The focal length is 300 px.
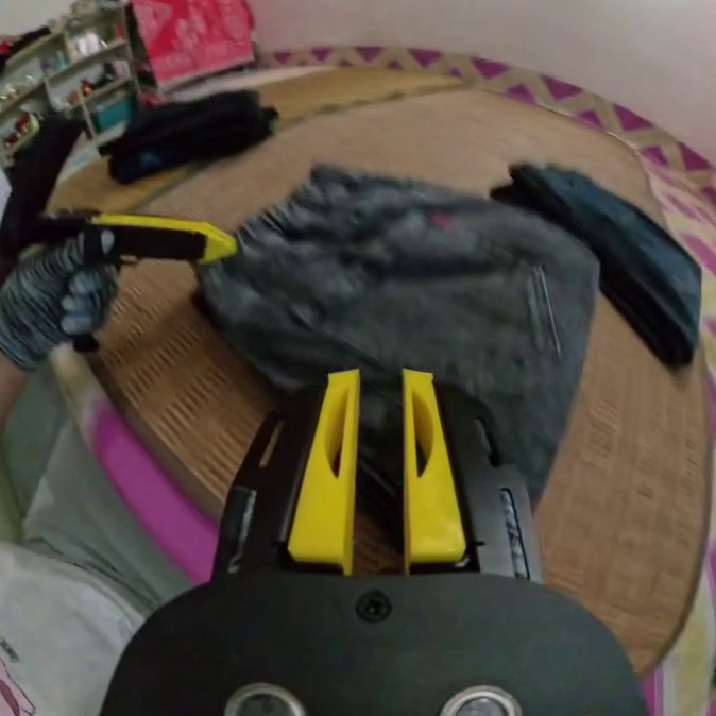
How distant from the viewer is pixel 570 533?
14.0cm

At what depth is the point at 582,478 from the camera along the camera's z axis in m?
0.160

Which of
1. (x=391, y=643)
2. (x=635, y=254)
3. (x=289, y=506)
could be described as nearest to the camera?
(x=391, y=643)

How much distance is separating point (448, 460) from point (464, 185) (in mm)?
436

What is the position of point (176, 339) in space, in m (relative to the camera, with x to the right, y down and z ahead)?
(-0.162, -0.018, 0.241)

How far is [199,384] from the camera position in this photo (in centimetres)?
21.8

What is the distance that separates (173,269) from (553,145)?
2.978 feet

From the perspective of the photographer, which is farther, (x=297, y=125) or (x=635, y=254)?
(x=297, y=125)

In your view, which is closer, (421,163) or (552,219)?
(552,219)

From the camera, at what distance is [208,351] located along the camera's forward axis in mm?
233

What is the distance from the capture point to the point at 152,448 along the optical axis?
0.642 feet

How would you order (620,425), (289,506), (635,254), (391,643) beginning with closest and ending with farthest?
(391,643)
(289,506)
(620,425)
(635,254)

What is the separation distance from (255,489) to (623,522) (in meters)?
0.236

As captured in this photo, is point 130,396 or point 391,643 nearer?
point 391,643

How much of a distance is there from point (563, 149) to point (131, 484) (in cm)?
104.8

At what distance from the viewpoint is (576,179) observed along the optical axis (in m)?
0.341

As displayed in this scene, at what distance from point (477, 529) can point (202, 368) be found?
0.751 ft

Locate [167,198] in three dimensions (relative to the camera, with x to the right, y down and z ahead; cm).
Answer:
(-31.0, -25.9, 39.2)

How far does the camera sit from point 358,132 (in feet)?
1.699

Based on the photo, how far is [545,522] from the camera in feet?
0.483

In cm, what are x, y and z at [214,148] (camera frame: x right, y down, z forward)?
(-28.2, -40.3, 46.2)

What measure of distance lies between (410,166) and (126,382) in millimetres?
473

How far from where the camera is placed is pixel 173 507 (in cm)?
17.5
